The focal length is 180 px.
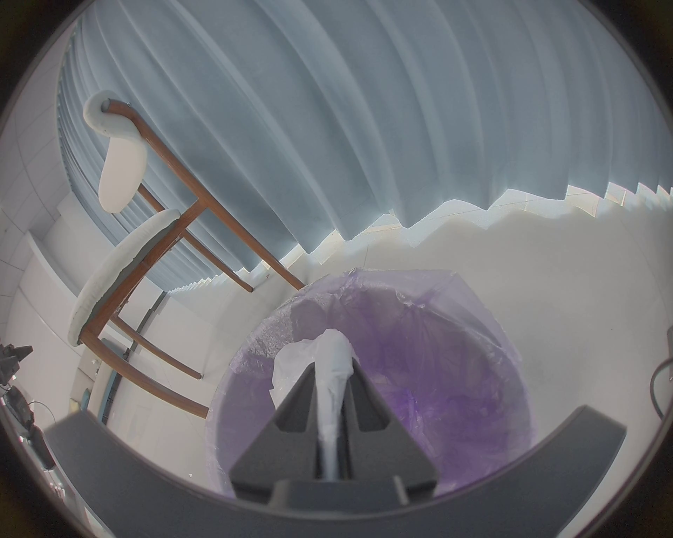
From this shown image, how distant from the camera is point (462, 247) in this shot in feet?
1.270

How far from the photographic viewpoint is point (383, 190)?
18.70 inches

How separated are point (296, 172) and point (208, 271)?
3.352 ft

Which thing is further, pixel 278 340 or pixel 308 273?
pixel 308 273

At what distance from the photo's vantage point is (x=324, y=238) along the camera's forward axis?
66.7cm

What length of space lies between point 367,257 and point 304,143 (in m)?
0.357

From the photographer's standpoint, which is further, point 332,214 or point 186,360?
point 186,360

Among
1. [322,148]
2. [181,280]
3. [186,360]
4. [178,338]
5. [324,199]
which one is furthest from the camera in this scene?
[181,280]

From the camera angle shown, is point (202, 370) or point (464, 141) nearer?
point (464, 141)

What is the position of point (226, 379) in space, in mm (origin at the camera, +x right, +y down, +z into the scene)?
(-109, 111, 148)

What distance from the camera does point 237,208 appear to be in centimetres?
61.5

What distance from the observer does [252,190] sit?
59.6 cm

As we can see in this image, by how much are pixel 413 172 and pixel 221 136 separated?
1.749 ft

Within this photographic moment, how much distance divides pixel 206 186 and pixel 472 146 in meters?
0.804

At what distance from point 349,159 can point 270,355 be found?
0.492 metres

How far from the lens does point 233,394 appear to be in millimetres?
141

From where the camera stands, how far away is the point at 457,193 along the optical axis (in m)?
0.425

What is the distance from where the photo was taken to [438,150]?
37.0cm

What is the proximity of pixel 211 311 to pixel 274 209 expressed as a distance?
2.397 ft

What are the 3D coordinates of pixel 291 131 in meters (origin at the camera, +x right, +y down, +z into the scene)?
(-0.103, -0.329, 0.363)

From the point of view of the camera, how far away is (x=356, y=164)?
1.521 ft

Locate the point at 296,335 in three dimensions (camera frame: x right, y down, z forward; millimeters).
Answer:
(-35, 60, 160)

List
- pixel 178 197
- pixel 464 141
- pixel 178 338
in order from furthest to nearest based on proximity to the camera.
1. pixel 178 338
2. pixel 178 197
3. pixel 464 141
